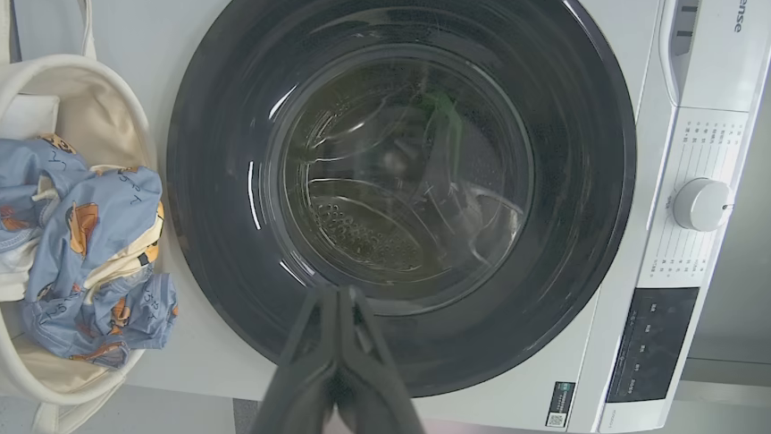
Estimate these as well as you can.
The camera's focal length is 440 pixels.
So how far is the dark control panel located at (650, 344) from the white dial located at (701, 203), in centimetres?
18.7 centimetres
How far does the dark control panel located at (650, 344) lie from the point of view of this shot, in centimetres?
54.4 centimetres
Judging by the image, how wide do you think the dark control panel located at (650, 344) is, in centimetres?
7.7 centimetres
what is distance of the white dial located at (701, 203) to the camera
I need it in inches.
18.4 inches
